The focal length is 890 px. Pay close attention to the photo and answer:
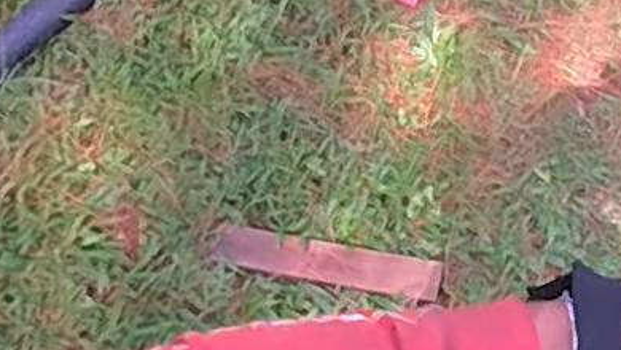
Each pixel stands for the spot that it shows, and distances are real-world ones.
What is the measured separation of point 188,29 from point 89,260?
48.3cm

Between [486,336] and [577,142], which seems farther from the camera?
[577,142]

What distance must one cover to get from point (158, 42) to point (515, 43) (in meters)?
0.693

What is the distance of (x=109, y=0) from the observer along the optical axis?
6.023 ft

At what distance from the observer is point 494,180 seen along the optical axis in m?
1.551

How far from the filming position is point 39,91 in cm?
178.0

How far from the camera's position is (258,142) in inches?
64.79

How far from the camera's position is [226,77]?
1698 millimetres

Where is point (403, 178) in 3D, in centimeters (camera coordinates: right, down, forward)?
(16.7, 0.7, 157.3)

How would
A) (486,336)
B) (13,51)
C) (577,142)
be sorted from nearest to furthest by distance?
(486,336), (577,142), (13,51)

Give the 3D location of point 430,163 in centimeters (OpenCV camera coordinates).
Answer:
(21.6, -2.1, 157.5)

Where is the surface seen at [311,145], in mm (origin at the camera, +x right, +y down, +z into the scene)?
(3, -54, 1614)

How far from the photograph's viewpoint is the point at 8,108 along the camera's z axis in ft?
5.832

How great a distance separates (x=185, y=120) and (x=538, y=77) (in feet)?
2.196

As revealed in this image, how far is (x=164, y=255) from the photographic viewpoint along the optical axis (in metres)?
1.623

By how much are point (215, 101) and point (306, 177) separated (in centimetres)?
24.5

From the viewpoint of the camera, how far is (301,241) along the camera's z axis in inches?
61.96

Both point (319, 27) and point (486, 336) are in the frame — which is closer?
point (486, 336)

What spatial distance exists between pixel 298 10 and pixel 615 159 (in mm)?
669

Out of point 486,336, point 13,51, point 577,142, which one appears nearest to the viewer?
point 486,336

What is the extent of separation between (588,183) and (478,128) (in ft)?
0.722

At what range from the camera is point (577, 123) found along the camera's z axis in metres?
1.577
